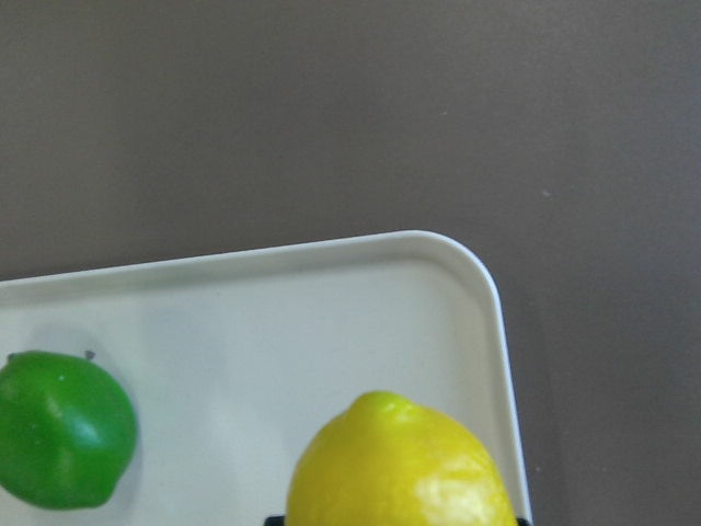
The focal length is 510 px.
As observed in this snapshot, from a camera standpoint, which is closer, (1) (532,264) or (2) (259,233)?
(1) (532,264)

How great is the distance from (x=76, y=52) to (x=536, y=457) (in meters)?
0.293

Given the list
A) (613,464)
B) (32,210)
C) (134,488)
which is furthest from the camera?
(32,210)

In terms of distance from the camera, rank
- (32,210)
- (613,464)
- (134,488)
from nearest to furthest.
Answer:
(613,464) → (134,488) → (32,210)

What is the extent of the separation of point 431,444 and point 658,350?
121mm

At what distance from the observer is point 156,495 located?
22.8 centimetres

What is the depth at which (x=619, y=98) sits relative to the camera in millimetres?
212

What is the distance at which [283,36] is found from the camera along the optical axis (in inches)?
9.50

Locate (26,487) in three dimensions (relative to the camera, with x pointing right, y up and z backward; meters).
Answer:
(-0.135, -0.094, -0.209)

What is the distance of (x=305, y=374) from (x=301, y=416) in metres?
0.018

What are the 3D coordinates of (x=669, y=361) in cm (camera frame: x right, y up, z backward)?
(12.4, -3.9, -19.8)

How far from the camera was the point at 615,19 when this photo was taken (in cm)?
21.6

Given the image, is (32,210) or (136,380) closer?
(136,380)

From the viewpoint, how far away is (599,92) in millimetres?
214

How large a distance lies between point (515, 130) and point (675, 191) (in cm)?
6.8

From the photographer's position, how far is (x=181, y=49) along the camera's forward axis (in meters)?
0.251

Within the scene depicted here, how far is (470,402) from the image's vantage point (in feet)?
0.680

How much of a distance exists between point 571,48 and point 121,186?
0.217 metres

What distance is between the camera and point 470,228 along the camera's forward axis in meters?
0.216

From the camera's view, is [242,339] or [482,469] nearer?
[482,469]

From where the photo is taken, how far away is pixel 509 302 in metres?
0.210

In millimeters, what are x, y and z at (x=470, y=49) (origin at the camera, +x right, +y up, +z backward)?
(53, 94, -225)

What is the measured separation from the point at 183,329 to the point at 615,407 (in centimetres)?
18.6
